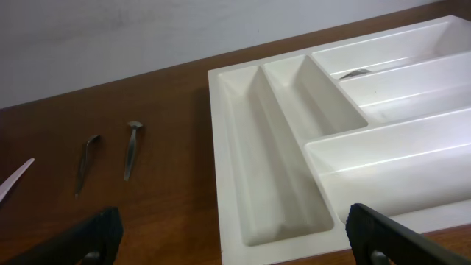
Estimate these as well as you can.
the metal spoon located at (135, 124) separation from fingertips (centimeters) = 38
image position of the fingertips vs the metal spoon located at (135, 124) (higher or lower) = lower
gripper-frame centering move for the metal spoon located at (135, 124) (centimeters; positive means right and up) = (-18, -10)
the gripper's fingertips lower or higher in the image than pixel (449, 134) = lower
